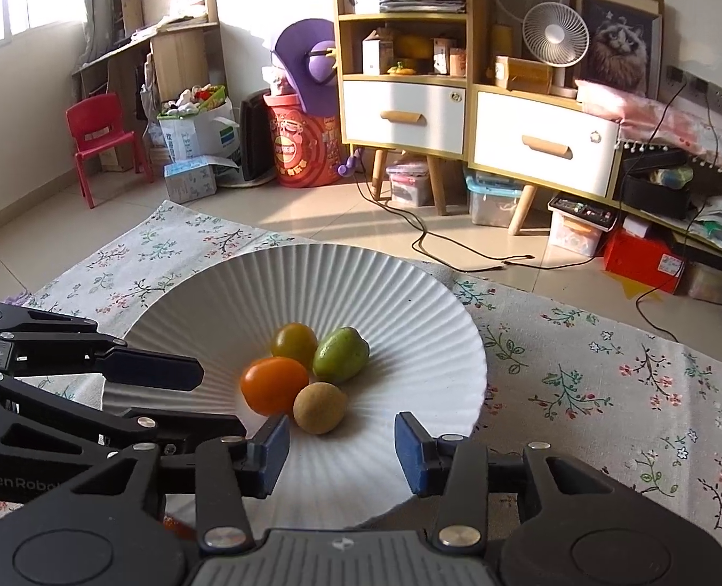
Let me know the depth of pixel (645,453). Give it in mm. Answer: It's 173 millimeters away.
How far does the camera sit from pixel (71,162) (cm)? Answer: Maybe 182.2 centimeters.
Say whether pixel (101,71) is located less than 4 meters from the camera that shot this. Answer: yes
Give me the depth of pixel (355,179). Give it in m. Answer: Pixel (355,179) sits about 1.357 meters away.
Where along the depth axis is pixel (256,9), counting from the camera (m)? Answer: Close to 1.253 meters.
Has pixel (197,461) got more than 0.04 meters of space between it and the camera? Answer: yes
